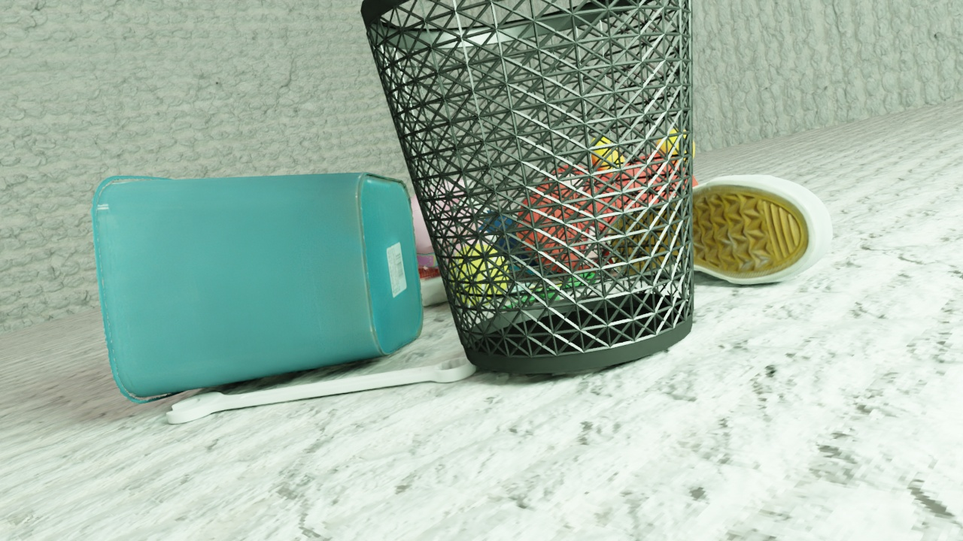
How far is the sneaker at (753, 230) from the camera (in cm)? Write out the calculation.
Edge pixels: (692, 232), (833, 232)
Actual size across the line of sight: about 12.2 cm
Apparent size = 833 - 692 = 141 px
Focal length: about 690 px
Depth = focal length * actual size / apparent size = 690 * 12.2 / 141 = 59.7 cm
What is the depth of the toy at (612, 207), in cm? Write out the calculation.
Edge pixels: (514, 225), (679, 225)
Actual size across the line of sight: about 18.0 cm
Apparent size = 679 - 514 = 165 px
Depth = focal length * actual size / apparent size = 690 * 18.0 / 165 = 75.3 cm
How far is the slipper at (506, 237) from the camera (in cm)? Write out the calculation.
Edge pixels: (456, 253), (562, 242)
Actual size across the line of sight: about 14.1 cm
Apparent size = sqrt((562 - 456)^2 + (253 - 242)^2) = 107 px
Depth = focal length * actual size / apparent size = 690 * 14.1 / 107 = 90.9 cm
